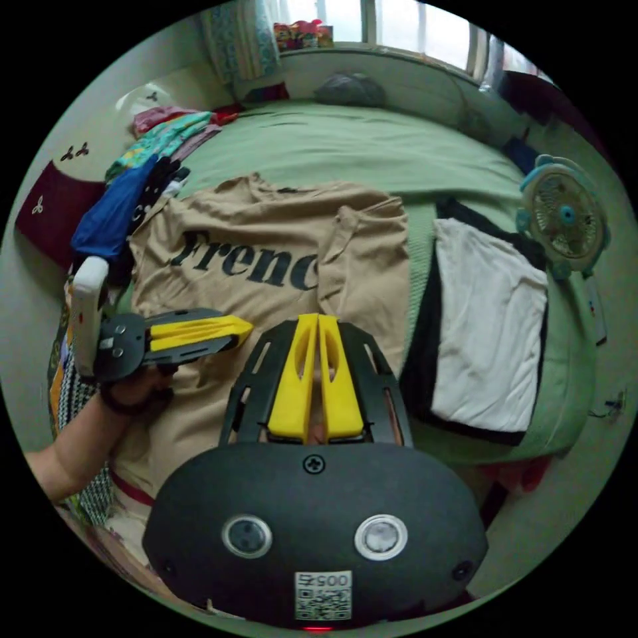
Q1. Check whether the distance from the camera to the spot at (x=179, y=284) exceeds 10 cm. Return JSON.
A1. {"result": true}

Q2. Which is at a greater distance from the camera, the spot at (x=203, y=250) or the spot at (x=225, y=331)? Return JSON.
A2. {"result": "spot at (x=203, y=250)"}

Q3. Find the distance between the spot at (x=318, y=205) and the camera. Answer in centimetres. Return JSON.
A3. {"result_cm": 30.2}

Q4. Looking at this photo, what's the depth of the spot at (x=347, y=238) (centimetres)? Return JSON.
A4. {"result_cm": 28.4}

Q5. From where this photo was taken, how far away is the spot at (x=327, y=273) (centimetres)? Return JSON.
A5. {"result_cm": 27.4}

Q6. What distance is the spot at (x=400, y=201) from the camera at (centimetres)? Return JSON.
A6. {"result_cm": 27.2}

